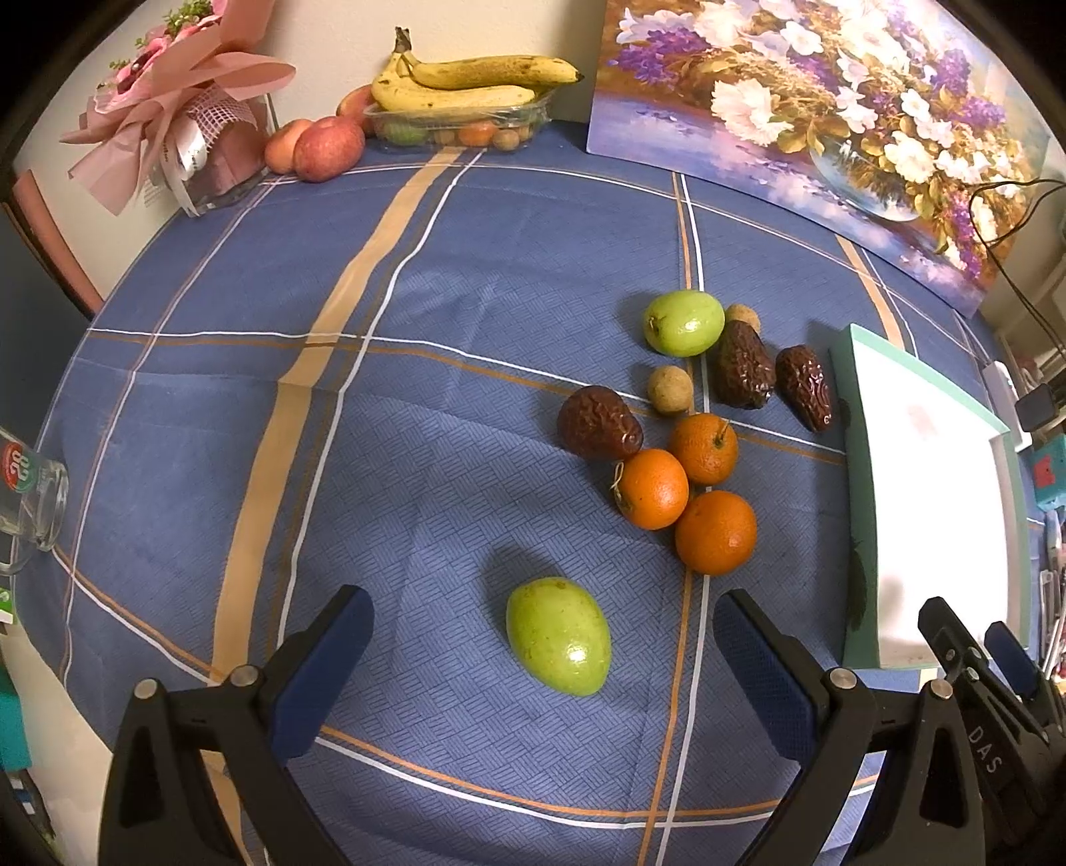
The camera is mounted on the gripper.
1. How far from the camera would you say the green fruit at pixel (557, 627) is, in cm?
Roughly 14.2 cm
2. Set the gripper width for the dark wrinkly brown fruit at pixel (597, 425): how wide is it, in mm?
Roughly 33 mm
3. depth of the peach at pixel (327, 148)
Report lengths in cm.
Roughly 26.3 cm
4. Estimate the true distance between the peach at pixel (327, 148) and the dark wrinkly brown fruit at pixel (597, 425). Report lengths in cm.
Roughly 38.0 cm
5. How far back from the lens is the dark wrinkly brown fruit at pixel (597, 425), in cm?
Roughly 17.4 cm
